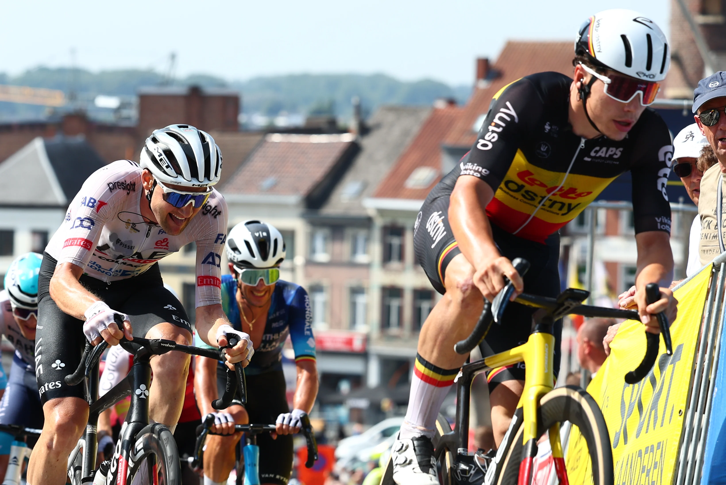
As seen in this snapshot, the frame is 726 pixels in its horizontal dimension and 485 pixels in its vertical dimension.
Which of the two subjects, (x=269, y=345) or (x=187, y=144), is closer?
(x=187, y=144)

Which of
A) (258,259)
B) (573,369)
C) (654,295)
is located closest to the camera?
(654,295)

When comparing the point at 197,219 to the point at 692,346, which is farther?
the point at 197,219

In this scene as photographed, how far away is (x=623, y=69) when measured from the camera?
8.39 meters

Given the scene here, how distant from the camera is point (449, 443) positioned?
977cm

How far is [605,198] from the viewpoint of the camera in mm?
19875

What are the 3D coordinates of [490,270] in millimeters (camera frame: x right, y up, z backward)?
(484, -107, -7879)

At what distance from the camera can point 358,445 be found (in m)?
61.9

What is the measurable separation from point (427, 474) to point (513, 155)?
58.1 inches

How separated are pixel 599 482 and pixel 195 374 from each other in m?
7.42

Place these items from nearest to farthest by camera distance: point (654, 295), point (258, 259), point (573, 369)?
point (654, 295) → point (258, 259) → point (573, 369)

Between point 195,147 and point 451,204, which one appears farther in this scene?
point 195,147

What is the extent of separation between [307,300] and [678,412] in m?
6.25

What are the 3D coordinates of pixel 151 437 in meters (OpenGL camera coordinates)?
(-1.01, -0.93, -9.97)

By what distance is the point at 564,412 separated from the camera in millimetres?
7852

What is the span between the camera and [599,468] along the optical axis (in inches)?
291

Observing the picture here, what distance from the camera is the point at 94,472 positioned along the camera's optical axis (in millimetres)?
11414

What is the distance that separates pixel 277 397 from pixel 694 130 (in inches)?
165

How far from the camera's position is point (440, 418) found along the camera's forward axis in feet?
34.6

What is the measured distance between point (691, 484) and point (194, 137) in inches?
134

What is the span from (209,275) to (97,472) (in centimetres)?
132

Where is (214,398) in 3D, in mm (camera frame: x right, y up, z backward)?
(-1007, -1056, -14086)

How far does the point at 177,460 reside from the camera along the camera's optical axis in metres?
9.63
